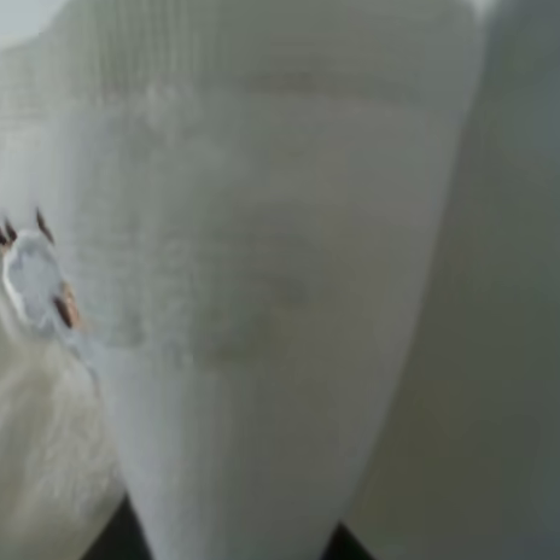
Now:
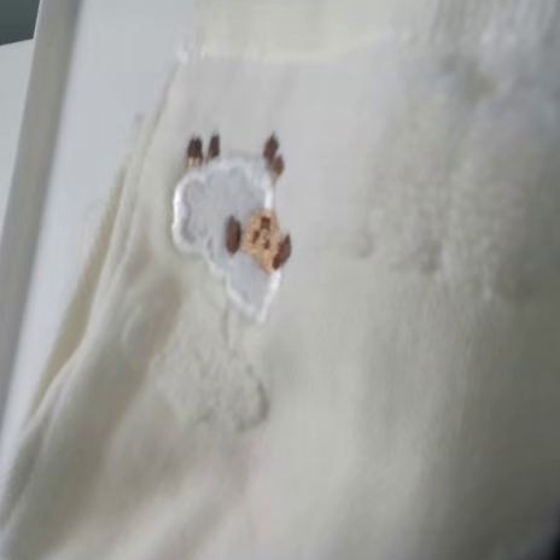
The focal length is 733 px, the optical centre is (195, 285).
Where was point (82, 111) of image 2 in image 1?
out of view
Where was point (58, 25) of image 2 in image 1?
out of view
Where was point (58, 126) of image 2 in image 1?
out of view
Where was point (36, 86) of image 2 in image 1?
out of view
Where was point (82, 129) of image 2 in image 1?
out of view
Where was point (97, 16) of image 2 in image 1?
out of view
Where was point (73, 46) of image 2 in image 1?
out of view
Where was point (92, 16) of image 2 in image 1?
out of view
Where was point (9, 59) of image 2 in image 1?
out of view
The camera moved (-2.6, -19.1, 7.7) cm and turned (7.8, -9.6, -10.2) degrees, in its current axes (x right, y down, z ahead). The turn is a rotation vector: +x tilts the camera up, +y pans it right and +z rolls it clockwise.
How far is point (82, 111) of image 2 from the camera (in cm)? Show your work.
Match in image 1: out of view, so can't triangulate
Estimated depth ≈ 28.0 cm
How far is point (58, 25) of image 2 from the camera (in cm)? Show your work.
Match in image 1: out of view, so can't triangulate
Estimated depth ≈ 29.0 cm
